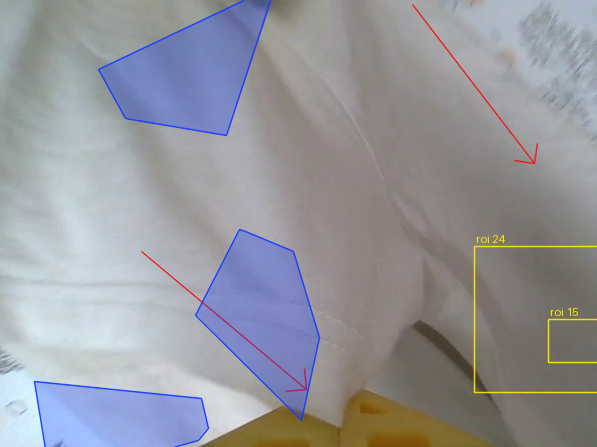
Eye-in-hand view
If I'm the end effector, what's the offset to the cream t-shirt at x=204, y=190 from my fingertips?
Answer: Move 50 mm to the left, 27 mm up and 85 mm forward.
